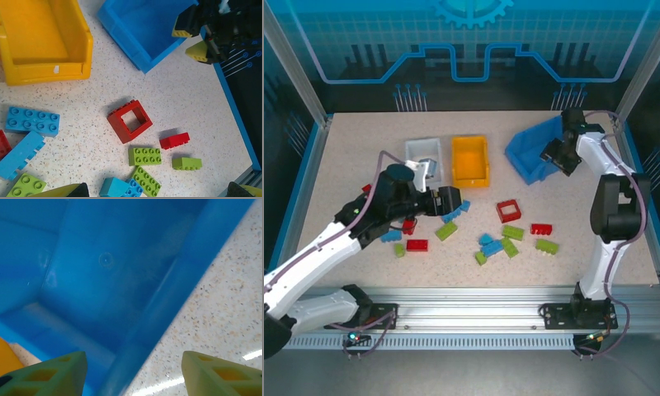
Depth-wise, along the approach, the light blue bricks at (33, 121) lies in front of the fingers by 172 millimetres.
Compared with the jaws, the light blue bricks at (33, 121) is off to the left.
